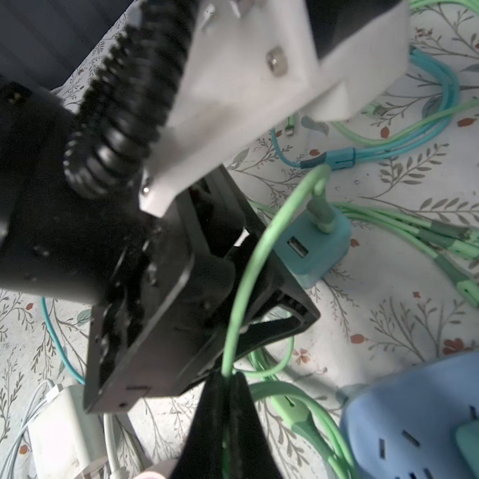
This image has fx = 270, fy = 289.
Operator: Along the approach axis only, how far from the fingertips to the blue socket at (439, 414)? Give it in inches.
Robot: 0.5 in
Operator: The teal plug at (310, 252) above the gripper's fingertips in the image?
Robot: yes
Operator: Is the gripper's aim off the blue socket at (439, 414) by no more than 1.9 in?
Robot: no
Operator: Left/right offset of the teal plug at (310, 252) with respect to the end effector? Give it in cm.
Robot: right: 4.6 cm
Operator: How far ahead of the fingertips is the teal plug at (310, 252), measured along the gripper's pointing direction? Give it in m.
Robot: 0.064 m
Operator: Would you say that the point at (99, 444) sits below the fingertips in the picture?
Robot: yes
